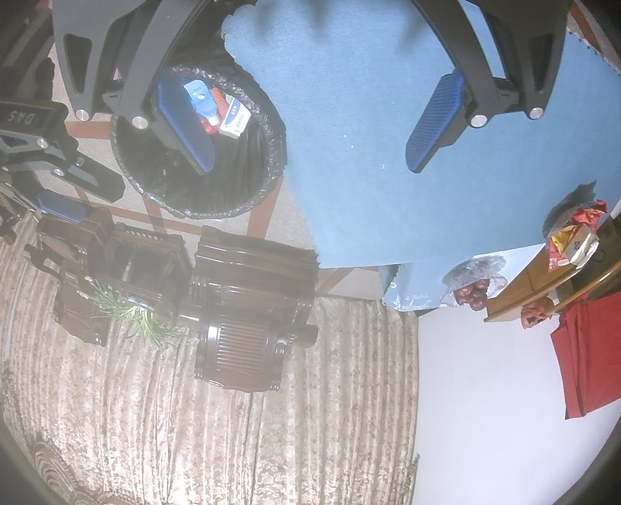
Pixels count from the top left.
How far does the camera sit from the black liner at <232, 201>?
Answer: around 45.9 centimetres
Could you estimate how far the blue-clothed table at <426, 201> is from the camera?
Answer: around 45.0 centimetres
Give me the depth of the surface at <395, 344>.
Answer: around 219.6 centimetres
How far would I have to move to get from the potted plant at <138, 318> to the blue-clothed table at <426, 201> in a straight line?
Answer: around 176.7 centimetres
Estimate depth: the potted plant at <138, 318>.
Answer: around 127.6 centimetres
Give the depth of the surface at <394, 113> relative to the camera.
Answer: around 30.3 centimetres
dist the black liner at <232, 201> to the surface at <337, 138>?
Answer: around 24.3 centimetres
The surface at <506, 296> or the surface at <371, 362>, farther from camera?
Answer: the surface at <371, 362>
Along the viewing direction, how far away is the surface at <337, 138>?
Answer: around 35.1 centimetres
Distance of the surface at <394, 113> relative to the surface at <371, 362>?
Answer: around 227.0 centimetres
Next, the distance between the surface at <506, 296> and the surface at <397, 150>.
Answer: around 137.0 centimetres
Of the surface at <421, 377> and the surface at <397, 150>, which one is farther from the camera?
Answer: the surface at <421, 377>
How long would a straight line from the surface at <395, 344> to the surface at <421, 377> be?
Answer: around 51.0 centimetres
